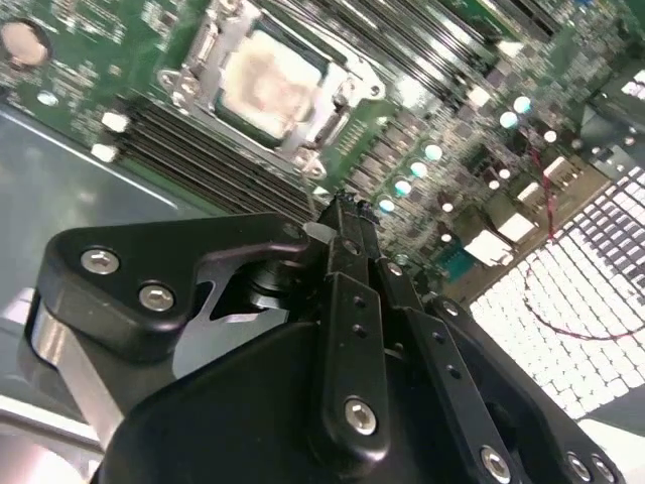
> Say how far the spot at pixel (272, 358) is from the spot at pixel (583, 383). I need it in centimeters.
15.0 centimeters
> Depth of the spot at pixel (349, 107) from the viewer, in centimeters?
21.0 centimeters
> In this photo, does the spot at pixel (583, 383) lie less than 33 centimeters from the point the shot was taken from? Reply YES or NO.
YES
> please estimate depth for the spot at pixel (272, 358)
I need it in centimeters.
7.5 centimeters
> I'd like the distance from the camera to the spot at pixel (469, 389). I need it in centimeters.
7.9 centimeters
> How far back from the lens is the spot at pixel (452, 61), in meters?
0.196 meters
